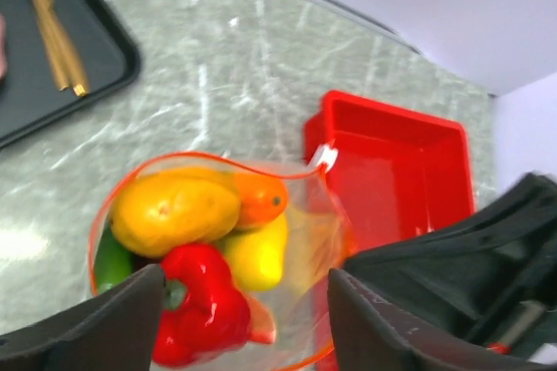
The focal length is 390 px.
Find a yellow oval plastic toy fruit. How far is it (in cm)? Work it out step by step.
Location: (161, 212)
Opposite edges: (112, 228), (233, 192)
Apparent span = sqrt((233 - 112)^2 + (228 - 192)^2) = 126 px
Physical span: about 8.2 cm
Distance = focal length * physical span / apparent span = 390 * 8.2 / 126 = 25.4 cm
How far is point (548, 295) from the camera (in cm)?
19.5
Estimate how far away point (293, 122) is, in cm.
56.1
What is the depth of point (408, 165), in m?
0.67
